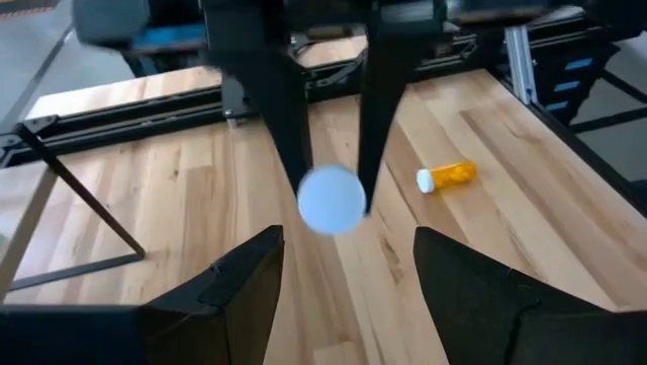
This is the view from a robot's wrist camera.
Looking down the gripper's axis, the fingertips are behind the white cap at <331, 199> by 0.014 meters.
